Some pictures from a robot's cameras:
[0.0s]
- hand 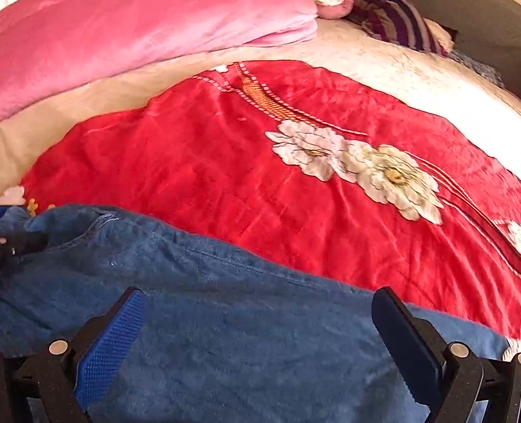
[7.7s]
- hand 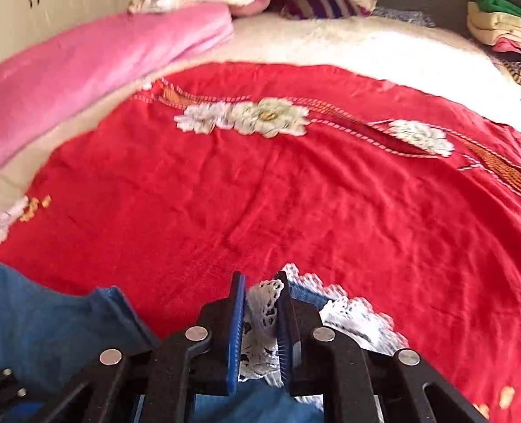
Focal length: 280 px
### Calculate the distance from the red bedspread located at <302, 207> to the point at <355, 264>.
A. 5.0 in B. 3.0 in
B

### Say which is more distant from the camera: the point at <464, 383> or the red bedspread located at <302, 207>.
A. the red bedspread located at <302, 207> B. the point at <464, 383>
A

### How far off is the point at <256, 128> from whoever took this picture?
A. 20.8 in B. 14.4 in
B

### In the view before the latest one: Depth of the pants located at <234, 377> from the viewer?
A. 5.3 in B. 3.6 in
A

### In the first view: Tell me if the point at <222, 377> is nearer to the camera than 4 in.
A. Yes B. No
B

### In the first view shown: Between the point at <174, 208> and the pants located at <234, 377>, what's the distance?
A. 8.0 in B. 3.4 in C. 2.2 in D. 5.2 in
D

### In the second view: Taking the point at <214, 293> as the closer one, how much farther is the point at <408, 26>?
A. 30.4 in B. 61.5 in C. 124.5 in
A

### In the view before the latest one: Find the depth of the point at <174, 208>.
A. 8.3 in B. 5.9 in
A

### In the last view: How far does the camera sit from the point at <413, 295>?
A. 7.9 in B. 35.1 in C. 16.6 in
A

